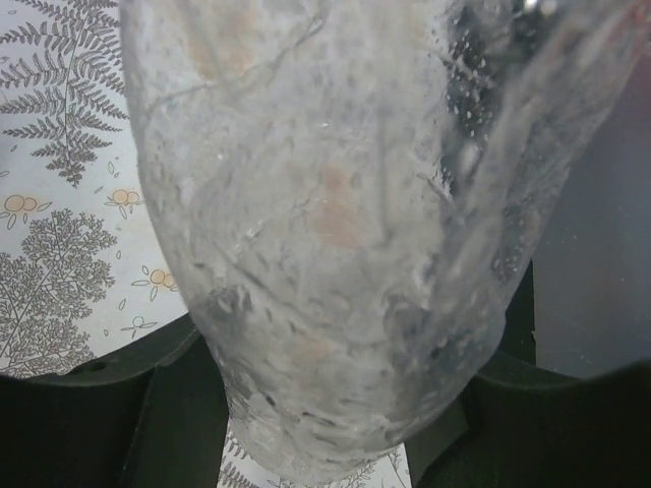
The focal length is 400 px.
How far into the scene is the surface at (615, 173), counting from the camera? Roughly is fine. ~51 centimetres
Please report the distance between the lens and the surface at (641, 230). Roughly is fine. ~50 centimetres
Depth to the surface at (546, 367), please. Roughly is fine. ~40 centimetres
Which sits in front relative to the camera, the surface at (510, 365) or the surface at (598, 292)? the surface at (510, 365)
